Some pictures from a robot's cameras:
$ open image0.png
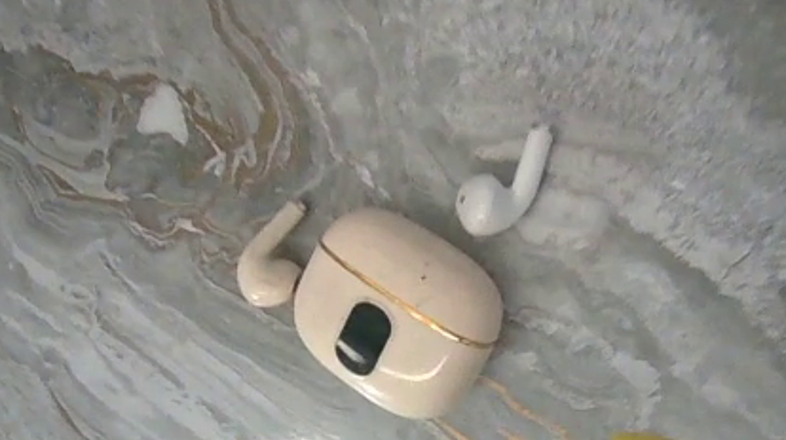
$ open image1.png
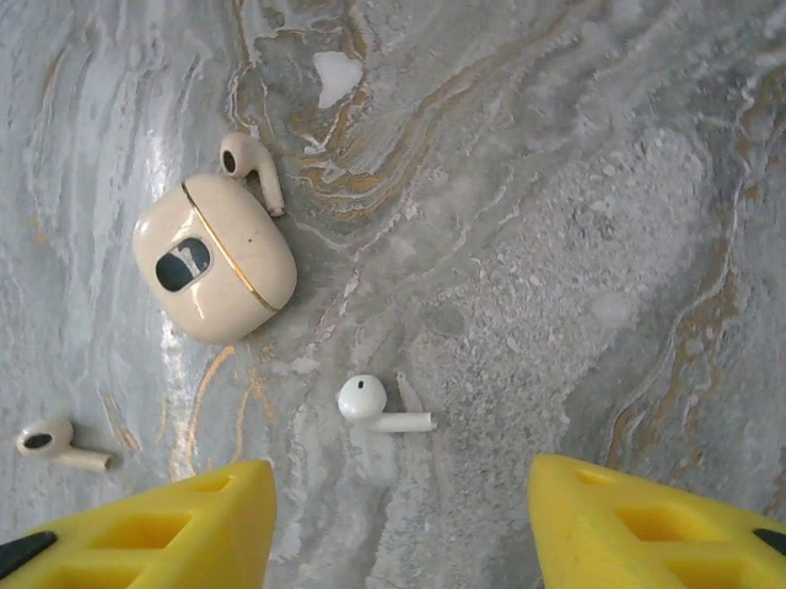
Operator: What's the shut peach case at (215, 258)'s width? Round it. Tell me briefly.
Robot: Roughly 4 centimeters.
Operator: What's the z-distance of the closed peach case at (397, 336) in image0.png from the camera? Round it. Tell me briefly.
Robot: Somewhere near 18 centimeters.
